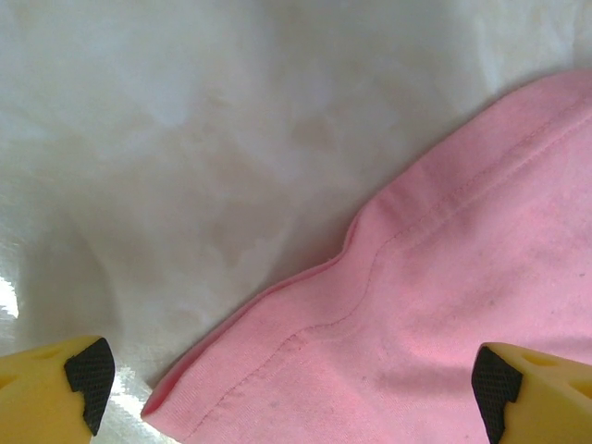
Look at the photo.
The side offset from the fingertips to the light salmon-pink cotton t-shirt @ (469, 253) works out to 7 centimetres to the right.
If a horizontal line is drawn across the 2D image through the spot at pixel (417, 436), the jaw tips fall above it.
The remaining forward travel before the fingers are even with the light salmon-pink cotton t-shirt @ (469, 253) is 5 centimetres.
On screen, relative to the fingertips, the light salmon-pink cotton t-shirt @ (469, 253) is higher.
